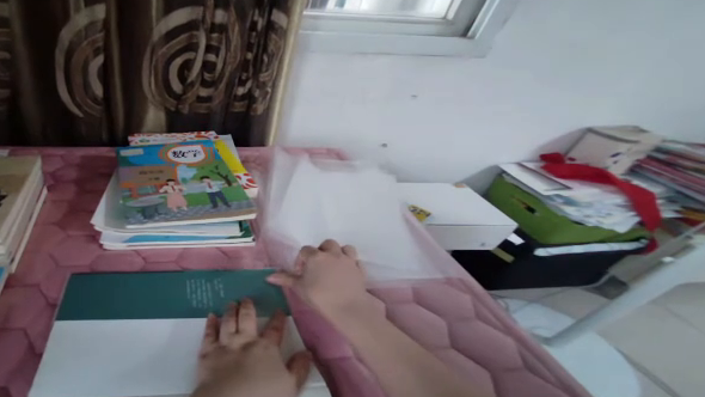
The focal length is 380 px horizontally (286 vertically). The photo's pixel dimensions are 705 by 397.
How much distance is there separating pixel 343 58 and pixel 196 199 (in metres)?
0.623

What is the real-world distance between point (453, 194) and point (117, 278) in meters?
1.032

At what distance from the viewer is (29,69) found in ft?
1.657

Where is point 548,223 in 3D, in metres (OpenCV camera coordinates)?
(0.540, 0.083, 1.453)

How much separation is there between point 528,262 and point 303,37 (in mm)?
1175

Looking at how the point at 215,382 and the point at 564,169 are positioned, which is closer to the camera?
the point at 215,382

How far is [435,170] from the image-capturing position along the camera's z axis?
140.1 cm

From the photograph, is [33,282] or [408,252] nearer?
[33,282]

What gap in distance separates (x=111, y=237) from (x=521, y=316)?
1.416m

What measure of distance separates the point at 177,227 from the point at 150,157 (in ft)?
0.671

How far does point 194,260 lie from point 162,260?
4.3 centimetres

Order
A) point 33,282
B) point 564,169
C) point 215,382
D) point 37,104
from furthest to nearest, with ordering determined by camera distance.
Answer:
point 564,169, point 37,104, point 33,282, point 215,382

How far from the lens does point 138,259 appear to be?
45.4cm

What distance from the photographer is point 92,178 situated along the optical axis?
56.3cm

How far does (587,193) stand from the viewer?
1.464 m

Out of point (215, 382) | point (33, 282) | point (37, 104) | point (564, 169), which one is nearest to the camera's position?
point (215, 382)

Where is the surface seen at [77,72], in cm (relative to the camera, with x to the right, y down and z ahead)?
(-44.2, -28.0, 50.1)

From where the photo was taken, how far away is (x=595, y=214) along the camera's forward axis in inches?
56.85

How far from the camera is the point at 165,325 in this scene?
1.284 ft

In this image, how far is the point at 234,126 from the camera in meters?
0.816

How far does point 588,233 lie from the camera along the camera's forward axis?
4.825 ft

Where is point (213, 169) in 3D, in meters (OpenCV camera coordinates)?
(-0.220, -0.059, 0.598)

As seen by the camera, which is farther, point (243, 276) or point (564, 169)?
point (564, 169)
